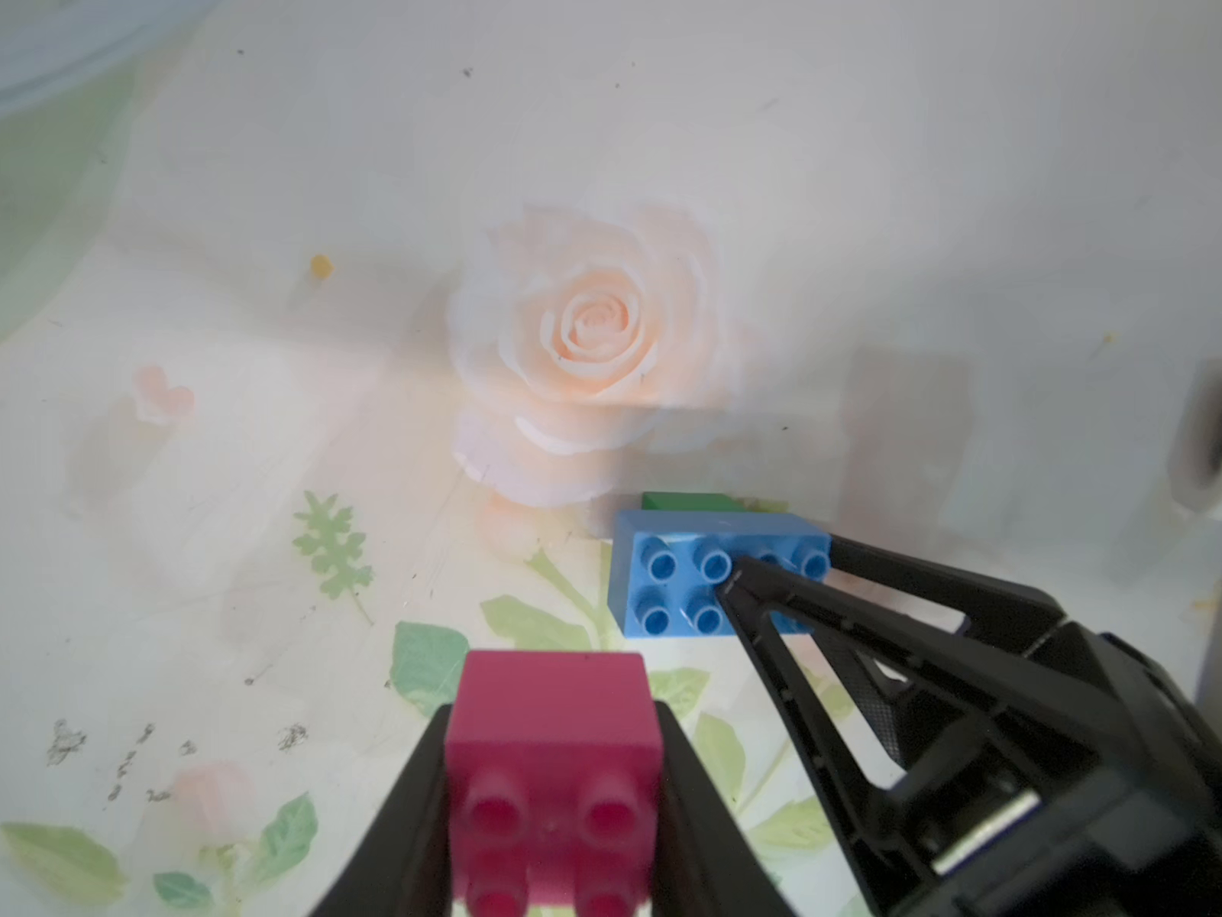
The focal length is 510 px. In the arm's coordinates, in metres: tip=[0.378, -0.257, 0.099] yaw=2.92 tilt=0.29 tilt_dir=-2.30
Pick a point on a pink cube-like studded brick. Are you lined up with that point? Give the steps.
Pink cube-like studded brick: pixel (554, 746)
Going straight down, the gripper lands at: (556, 734)
Gap right in the picture ~ -0.003 m
Gap up in the picture ~ 0.014 m (as if seen from straight overhead; perspective puts the point's pixel below the landing spot)
Picture right, in the arm's axes = (cos(yaw), sin(yaw)) = (cos(2.92), sin(2.92)) = (-0.976, 0.220)
Picture up, in the arm's axes = (-sin(yaw), cos(yaw)) = (-0.220, -0.976)
Move = gap right * picture right + gap up * picture up = -0.003 * (-0.976, 0.220) + 0.014 * (-0.220, -0.976) = (0.000, -0.014) m
Goal = tip + move = (0.378, -0.257) + (0.000, -0.014) = (0.378, -0.271) m
Distance to move = sqrt(0.000**2 + (-0.014)**2) = 0.014 m
Lined up (within 0.02 m)? 0.014 < 0.02, so yes
